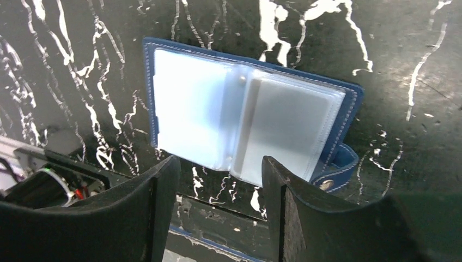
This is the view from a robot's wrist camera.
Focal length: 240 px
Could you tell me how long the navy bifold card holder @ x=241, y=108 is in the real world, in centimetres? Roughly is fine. 16cm
